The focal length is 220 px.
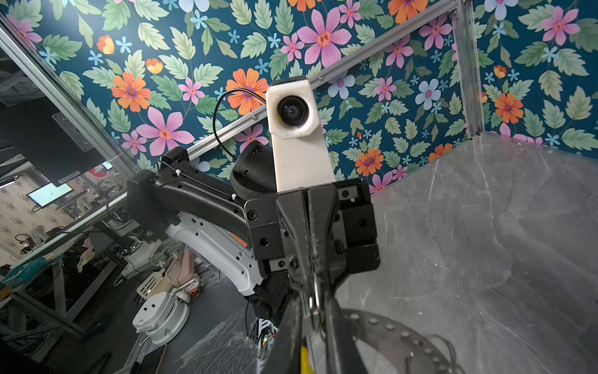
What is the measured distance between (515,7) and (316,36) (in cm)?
47.1

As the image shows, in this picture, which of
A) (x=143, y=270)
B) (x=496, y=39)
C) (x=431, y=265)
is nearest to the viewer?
(x=431, y=265)

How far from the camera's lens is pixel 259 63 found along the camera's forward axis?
0.608m

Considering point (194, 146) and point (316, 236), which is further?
point (194, 146)

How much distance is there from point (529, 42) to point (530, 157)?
26.1 centimetres

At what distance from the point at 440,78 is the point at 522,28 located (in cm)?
21.1

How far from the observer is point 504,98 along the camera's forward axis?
1.993 feet

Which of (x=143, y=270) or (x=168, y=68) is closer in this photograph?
(x=168, y=68)

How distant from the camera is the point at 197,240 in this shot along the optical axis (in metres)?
0.416

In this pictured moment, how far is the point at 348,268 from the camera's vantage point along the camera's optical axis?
0.174m

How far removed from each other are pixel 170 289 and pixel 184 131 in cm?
53.7

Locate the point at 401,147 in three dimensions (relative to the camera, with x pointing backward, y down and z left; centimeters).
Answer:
(-76.2, -13.1, -36.4)

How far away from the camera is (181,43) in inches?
22.53

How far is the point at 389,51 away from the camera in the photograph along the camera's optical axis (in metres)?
0.633

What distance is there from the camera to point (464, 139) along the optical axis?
77.7cm

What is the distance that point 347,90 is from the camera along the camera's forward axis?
26.15 inches

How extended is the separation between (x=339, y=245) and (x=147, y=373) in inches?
29.68

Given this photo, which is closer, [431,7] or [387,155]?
[431,7]

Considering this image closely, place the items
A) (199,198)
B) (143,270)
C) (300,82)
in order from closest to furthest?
(300,82), (199,198), (143,270)

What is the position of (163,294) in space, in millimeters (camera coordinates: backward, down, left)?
(-713, 307, 411)

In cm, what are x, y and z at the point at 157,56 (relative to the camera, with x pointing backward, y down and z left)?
(-57.8, -30.8, 35.7)

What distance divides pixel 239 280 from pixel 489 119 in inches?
34.11

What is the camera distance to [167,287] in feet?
2.756
